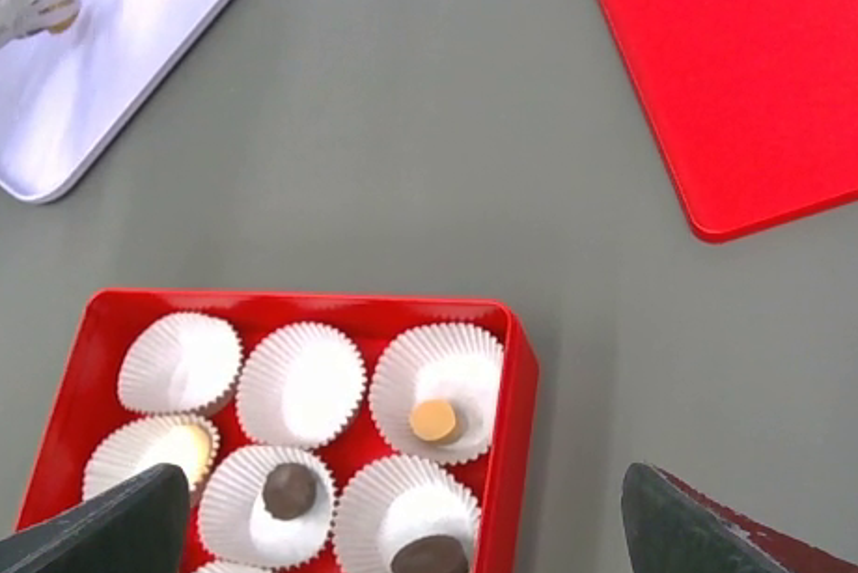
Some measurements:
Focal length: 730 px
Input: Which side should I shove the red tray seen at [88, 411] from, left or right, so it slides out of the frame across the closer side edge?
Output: right
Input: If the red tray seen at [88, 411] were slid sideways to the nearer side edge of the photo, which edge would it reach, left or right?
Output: left
